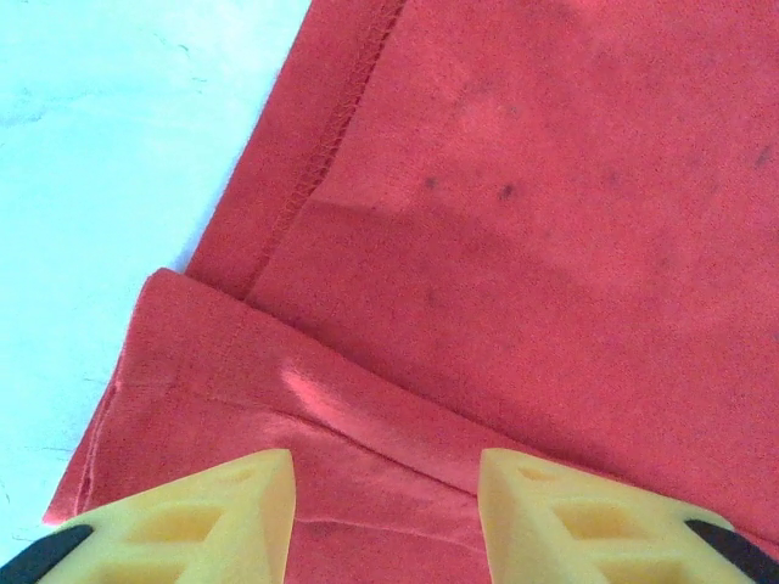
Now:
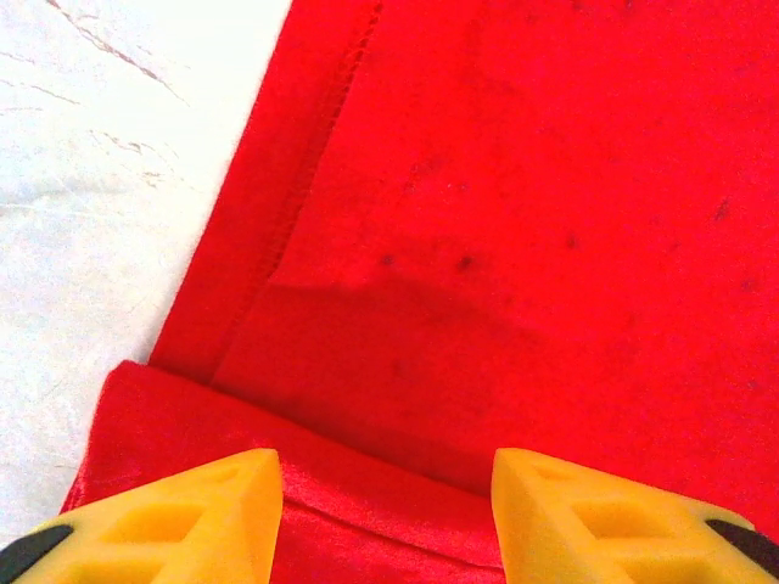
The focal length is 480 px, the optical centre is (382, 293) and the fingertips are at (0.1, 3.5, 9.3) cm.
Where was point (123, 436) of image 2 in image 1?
[157, 344]
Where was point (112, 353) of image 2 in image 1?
[150, 261]
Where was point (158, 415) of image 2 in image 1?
[193, 326]
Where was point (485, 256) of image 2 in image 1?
[526, 186]
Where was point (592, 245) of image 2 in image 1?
[631, 182]
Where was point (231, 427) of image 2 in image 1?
[264, 345]
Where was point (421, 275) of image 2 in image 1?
[463, 201]
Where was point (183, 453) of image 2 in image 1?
[215, 364]
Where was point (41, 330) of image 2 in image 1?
[80, 237]
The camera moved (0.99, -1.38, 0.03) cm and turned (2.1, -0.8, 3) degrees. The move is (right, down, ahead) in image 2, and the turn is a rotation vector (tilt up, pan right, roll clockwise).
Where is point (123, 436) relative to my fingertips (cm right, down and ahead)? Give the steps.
In image 1: (157, 344)
Lens distortion: small
With the camera's turn undone = (157, 344) rotated by (-2.1, 0.8, -3) degrees = (167, 373)
Parallax in y = 373 - 436 = -63 px
Pixels from centre = 373 - 293 = 80 px
Depth = (focal length · move down - pixels from centre · move ahead) / parallax = (480 · (-1.38) - 80 · 0.03) / (-63) = (-662.4 - 2.4) / (-63) = -664.8 / (-63) = 10.6 cm
Right of the camera = (x - centre x) · depth / focal length = (123 - 382) · 10.6 / 480 = -5.7 cm
Down from the camera = (y - centre y) · depth / focal length = (436 - 293) · 10.6 / 480 = 3.2 cm
Offset = (right, down, depth) - fingertips = (-5.7, 3.2, 10.6) - (0.1, 3.5, 9.3) = (-5.8, -0.3, 1.3) cm
Would the fingertips close on that exact spot? no
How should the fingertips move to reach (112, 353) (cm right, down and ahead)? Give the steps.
In image 1: (150, 261)
Lens distortion: small
With the camera's turn undone = (150, 261) rotated by (-2.1, 0.8, -3) degrees = (158, 291)
Parallax in y = 291 - 353 = -62 px
Pixels from centre = 291 - 293 = -2 px
Depth = (focal length · move down - pixels from centre · move ahead) / parallax = (480 · (-1.38) - (-2) · 0.03) / (-62) = (-662.4 - (-0.06)) / (-62) = -662.34 / (-62) = 10.7 cm
Right of the camera = (x - centre x) · depth / focal length = (112 - 382) · 10.7 / 480 = -6.0 cm
Down from the camera = (y - centre y) · depth / focal length = (353 - 293) · 10.7 / 480 = 1.3 cm
Offset = (right, down, depth) - fingertips = (-6.0, 1.3, 10.7) - (0.1, 3.5, 9.3) = (-6.1, -2.2, 1.4) cm
Would the fingertips close on that exact spot? no
